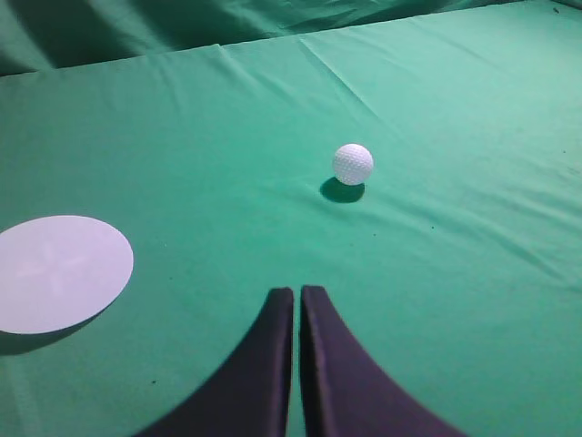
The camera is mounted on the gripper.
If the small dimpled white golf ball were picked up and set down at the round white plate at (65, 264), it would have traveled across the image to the left.
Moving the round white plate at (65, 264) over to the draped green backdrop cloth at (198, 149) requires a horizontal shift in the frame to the right.
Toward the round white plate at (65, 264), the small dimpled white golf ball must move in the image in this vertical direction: down.
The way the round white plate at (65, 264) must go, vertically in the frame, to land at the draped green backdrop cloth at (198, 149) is up.
